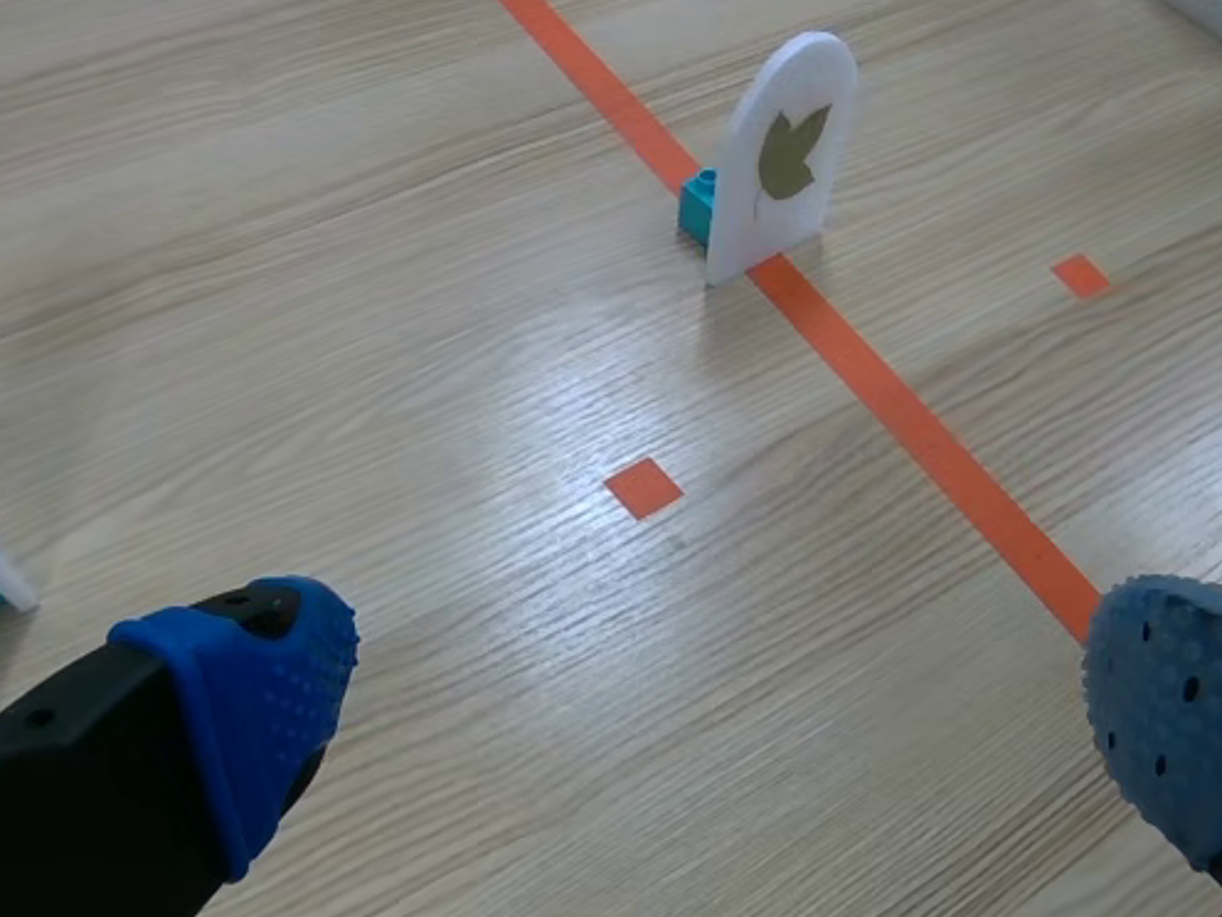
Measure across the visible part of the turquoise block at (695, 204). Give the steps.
Physical size ≈ 2.6 cm
Endpoints: (692, 241), (699, 173)
Size in the image = √((699 − 692)² + (241 − 173)²) = 68 px
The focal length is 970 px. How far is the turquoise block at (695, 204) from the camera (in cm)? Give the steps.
Depth = focal length × physical size ÷ size in the image = 970 × 2.6 ÷ 68 = 37.1 cm
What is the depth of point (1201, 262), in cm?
41.1
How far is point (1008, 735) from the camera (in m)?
0.301
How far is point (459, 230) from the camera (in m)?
0.385
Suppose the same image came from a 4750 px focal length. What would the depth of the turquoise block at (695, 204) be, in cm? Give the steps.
Depth = focal length × physical size ÷ size in the image = 4750 × 2.6 ÷ 68 = 181.6 cm
